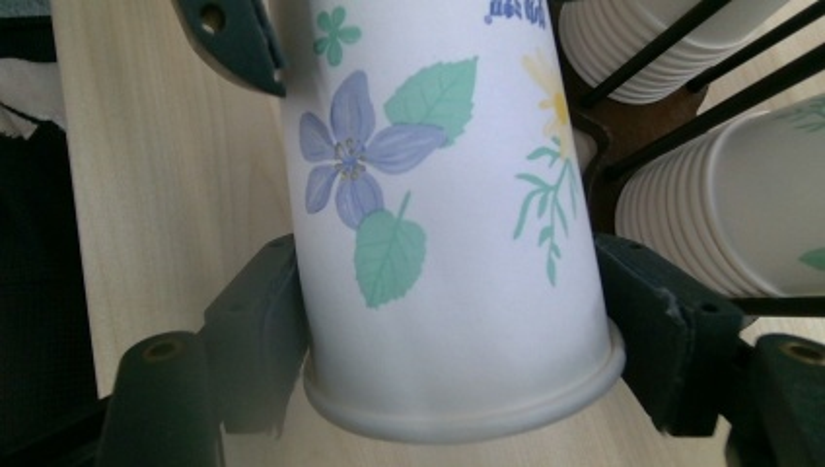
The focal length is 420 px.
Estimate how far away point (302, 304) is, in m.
0.08
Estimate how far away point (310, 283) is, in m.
0.07
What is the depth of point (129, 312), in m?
0.17
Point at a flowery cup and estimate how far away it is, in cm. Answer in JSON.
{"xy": [438, 224], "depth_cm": 5.5}
